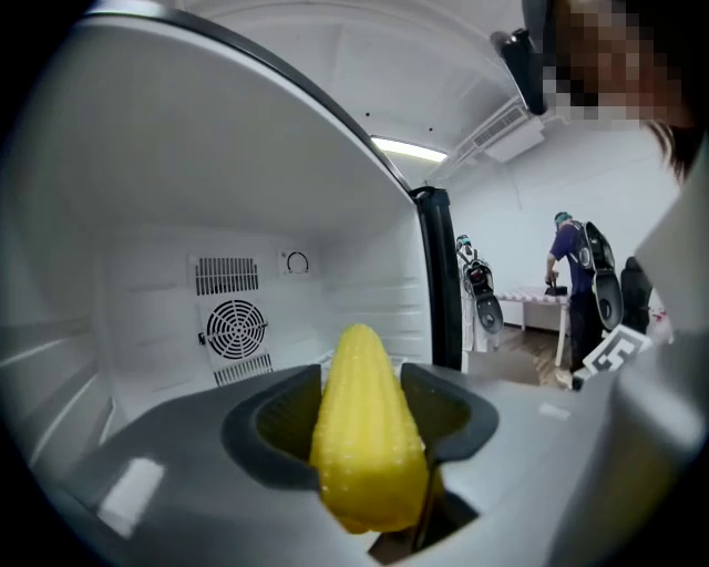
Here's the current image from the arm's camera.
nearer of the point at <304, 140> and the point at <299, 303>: The point at <304, 140>.
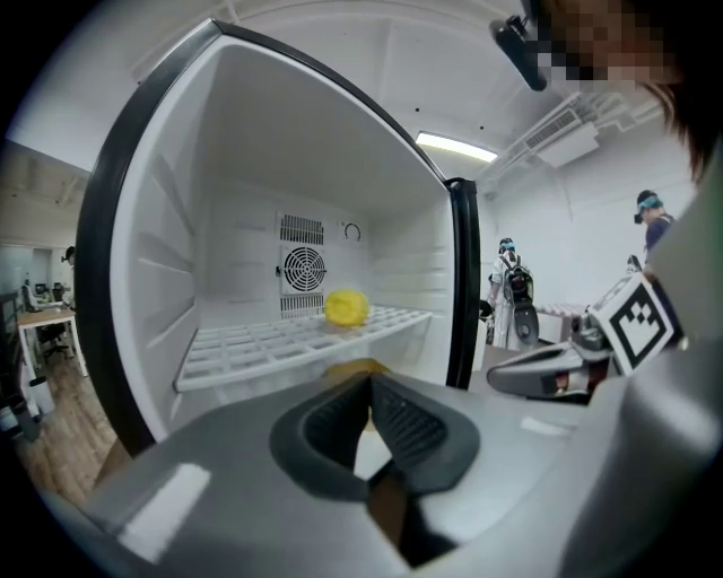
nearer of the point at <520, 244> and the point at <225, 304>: The point at <225, 304>.
